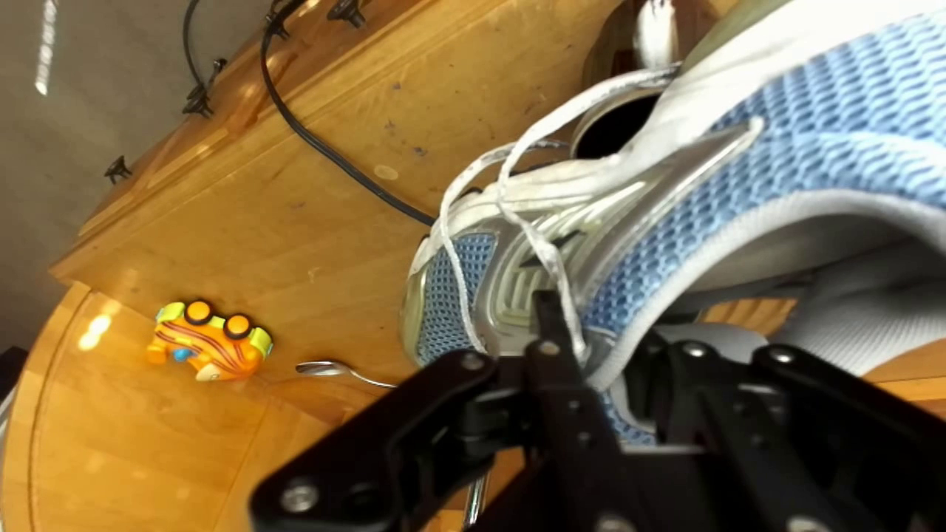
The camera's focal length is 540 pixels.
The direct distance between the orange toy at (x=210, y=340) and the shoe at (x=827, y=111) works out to 608 millimeters.
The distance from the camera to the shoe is 129 millimeters.
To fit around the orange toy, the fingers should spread 76 millimeters.
